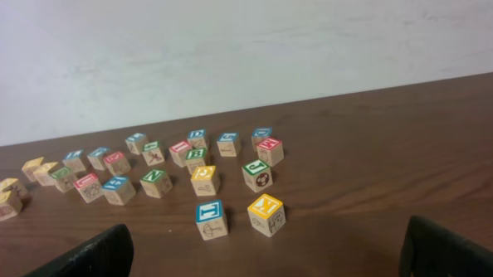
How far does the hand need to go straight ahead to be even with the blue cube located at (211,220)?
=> About 16.6 cm
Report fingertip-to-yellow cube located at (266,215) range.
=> About 20.0 cm
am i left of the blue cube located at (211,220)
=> No
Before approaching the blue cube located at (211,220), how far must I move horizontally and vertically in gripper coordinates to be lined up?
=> Left by 5.9 cm and down by 12.6 cm
